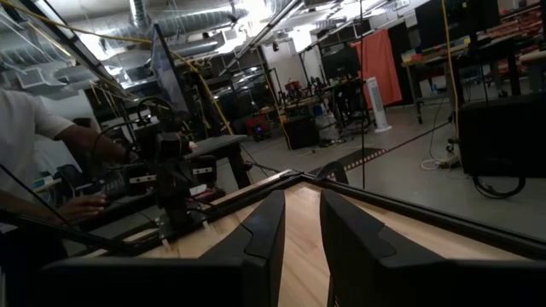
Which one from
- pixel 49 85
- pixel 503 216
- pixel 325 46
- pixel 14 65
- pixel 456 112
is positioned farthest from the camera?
pixel 325 46

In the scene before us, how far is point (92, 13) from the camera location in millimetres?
3747

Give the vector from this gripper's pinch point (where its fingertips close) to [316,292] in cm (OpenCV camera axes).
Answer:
(4.6, 16.9, 26.8)

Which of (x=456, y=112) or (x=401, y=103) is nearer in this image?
(x=456, y=112)

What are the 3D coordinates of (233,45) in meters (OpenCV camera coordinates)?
(-0.840, -2.251, 5.673)

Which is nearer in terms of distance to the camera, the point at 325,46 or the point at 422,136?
the point at 422,136

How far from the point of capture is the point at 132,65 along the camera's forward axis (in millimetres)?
5381

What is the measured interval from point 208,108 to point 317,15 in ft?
16.560

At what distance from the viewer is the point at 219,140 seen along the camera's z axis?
136.0cm

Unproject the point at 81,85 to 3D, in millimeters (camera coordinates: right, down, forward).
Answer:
(-3528, -1279, 5031)

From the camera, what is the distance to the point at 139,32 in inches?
164.17

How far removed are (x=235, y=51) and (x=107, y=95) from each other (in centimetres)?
263.5

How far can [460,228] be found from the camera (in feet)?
1.316

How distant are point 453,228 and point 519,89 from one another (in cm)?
282.3

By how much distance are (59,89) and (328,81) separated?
14.898 ft

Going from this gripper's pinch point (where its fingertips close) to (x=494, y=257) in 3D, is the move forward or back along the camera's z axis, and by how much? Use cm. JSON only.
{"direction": "forward", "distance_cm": 23.0}

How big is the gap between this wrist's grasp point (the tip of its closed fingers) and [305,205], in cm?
57.9

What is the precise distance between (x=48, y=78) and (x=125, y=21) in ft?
5.069

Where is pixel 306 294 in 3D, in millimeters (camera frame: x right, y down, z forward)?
(44, 191, 379)

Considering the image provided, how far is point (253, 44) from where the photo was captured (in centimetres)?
566.0

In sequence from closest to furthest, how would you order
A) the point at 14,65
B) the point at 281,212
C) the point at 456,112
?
the point at 281,212 < the point at 456,112 < the point at 14,65

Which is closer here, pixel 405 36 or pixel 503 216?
pixel 503 216

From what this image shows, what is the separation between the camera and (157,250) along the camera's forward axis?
0.673 m

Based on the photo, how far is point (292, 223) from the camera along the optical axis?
0.600 metres

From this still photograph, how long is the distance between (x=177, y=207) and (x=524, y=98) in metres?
2.265

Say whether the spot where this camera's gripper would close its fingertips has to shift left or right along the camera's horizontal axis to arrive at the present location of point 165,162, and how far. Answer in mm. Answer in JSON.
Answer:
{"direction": "left", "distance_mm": 235}

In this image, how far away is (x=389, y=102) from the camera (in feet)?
16.807
